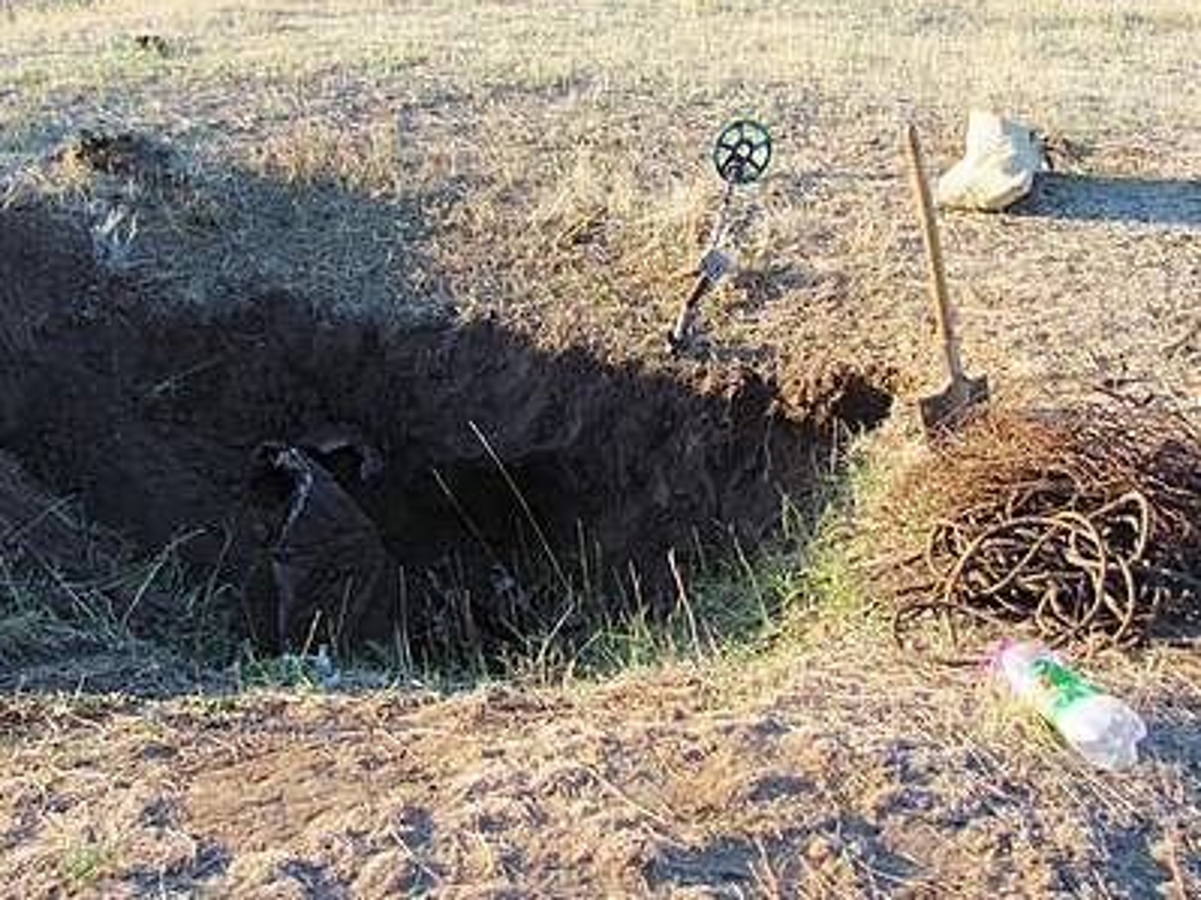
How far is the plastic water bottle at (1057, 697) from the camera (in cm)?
318.9
